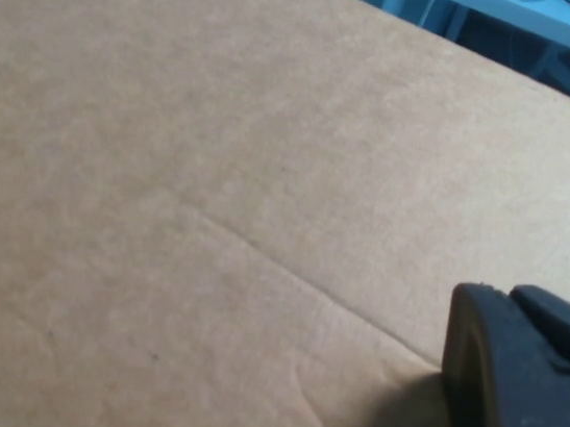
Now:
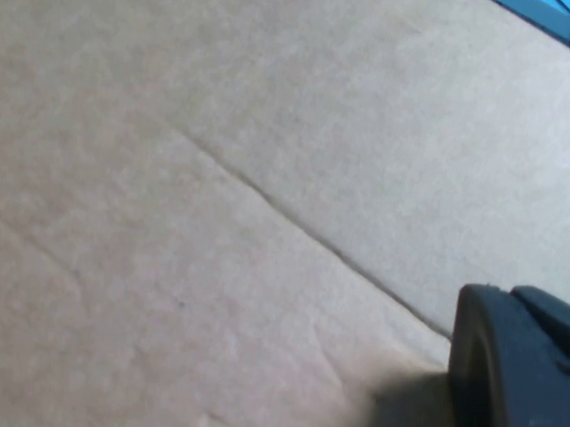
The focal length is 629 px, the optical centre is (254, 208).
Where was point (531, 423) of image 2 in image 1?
on the gripper
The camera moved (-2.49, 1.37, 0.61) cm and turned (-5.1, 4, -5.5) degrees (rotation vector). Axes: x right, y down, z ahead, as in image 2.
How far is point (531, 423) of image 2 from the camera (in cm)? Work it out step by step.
Match in image 1: it moves with the camera, so can't triangulate
Estimated depth ≈ 7.4 cm
